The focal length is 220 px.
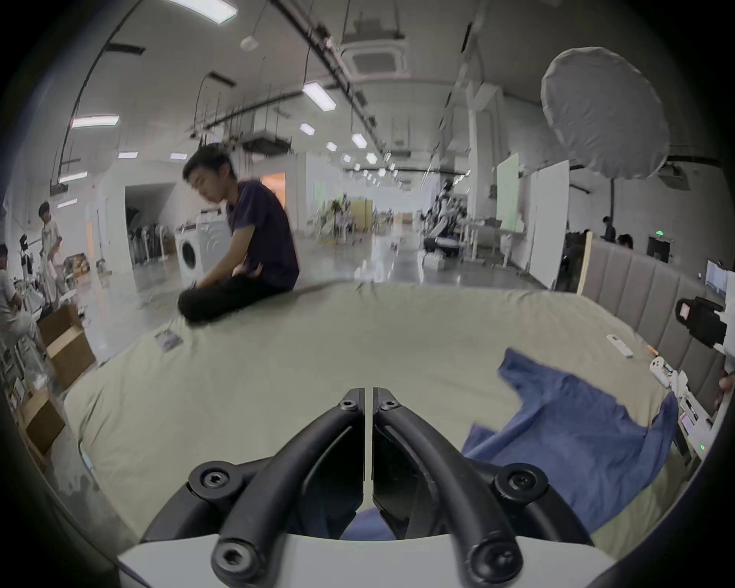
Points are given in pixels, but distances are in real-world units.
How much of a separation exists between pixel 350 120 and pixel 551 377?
7832 mm

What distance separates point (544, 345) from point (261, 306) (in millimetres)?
957

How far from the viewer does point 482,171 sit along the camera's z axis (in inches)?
181.84

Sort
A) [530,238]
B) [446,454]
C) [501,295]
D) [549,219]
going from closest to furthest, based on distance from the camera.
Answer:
[446,454] → [501,295] → [549,219] → [530,238]

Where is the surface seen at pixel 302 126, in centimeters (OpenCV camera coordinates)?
(-220.1, -565.9, 571.2)

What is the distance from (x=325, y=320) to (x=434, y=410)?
1.382 ft

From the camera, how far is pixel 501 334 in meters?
0.571

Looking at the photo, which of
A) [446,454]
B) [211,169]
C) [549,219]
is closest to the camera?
[446,454]

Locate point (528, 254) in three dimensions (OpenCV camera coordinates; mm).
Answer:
(2662, -664, 2933)

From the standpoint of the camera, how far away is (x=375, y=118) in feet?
18.939

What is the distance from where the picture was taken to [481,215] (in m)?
4.902

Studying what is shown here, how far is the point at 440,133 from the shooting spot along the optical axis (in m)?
5.806

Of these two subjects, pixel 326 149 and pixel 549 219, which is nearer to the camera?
pixel 549 219

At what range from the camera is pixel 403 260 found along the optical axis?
3.712 m

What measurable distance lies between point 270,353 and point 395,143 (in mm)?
7996

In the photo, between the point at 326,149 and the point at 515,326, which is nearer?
the point at 515,326

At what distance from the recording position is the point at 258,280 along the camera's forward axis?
2.560 ft

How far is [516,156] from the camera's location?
105.79 inches

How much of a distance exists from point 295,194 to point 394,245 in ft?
12.877

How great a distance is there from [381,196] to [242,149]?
483.9 cm

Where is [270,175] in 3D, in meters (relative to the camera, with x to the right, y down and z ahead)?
(-3.261, -4.011, 6.159)

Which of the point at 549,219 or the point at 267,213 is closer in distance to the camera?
the point at 267,213

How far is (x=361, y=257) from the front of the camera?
4011 mm
